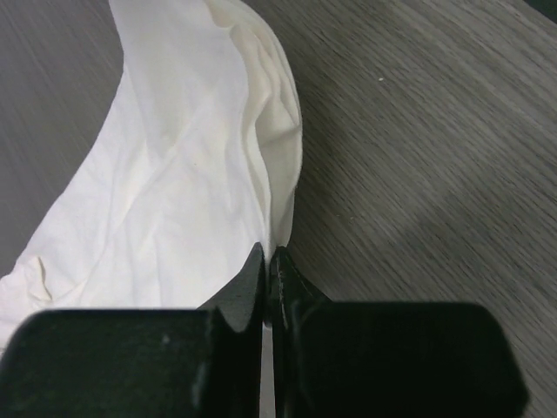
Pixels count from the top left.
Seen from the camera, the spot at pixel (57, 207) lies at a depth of 0.364 metres.
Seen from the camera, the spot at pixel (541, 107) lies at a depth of 0.140 metres.
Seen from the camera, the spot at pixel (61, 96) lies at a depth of 0.359 metres.
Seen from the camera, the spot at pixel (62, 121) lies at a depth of 0.364 metres.
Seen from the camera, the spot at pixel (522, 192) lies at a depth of 0.147 metres.
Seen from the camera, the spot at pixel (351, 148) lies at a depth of 0.188 metres.
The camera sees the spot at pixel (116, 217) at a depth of 0.310 metres.
